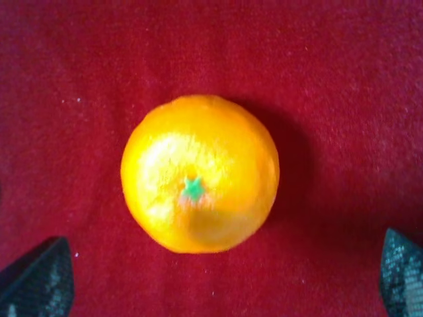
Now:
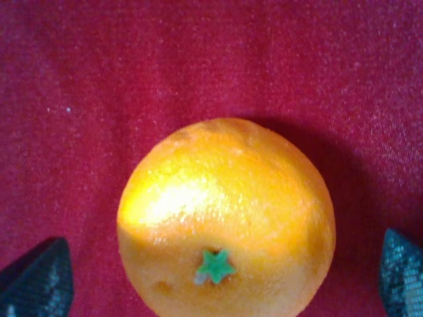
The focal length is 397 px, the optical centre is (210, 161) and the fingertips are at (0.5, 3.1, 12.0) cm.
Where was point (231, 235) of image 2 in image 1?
[202, 163]
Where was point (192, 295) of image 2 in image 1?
[177, 212]
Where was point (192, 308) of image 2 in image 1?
[177, 223]
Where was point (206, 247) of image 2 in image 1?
[186, 175]
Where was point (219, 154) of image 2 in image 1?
[192, 109]
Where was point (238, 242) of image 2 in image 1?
[208, 168]
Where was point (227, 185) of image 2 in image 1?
[198, 129]
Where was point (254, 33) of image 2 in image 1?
[215, 34]
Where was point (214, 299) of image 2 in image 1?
[192, 214]
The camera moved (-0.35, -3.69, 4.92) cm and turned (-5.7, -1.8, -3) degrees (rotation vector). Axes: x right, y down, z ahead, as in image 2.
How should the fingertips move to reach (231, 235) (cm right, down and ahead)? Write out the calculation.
Same point in image 1: (202, 163)
Lens distortion: small
Without the rotation = (202, 163) rotated by (5.7, 1.8, 3) degrees = (215, 123)
Shift in y = 123 - 235 = -112 px
Pixels from centre = 123 - 161 = -38 px
Depth = (focal length × move down - pixels from centre × move ahead) / shift = (397 × (-3.69) - (-38) × 4.92) / (-112) = (-1464.93 - (-186.96)) / (-112) = -1277.97 / (-112) = 11.4 cm
Right of the camera = (x - centre x) × depth / focal length = (231 - 210) × 11.4 / 397 = 0.6 cm
Down from the camera = (y - centre y) × depth / focal length = (235 - 161) × 11.4 / 397 = 2.1 cm
From the fingertips = (right, down, depth) - fingertips = (0.6, 2.1, 11.4) - (0.5, 3.1, 12.0) = (0.1, -1.0, -0.6) cm
Between the fingers? maybe
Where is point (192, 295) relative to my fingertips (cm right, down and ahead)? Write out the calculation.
Same point in image 1: (177, 212)
Lens distortion: small
Without the rotation = (177, 212) rotated by (5.7, 1.8, 3) degrees = (188, 171)
Shift in y = 171 - 295 = -124 px
Pixels from centre = 171 - 161 = 10 px
Depth = (focal length × move down - pixels from centre × move ahead) / shift = (397 × (-3.69) - 10 × 4.92) / (-124) = (-1464.93 - 49.2) / (-124) = -1514.13 / (-124) = 12.2 cm
Right of the camera = (x - centre x) × depth / focal length = (192 - 210) × 12.2 / 397 = -0.6 cm
Down from the camera = (y - centre y) × depth / focal length = (295 - 161) × 12.2 / 397 = 4.1 cm
From the fingertips = (right, down, depth) - fingertips = (-0.6, 4.1, 12.2) - (0.5, 3.1, 12.0) = (-1.1, 1.0, 0.2) cm
Between the fingers? maybe
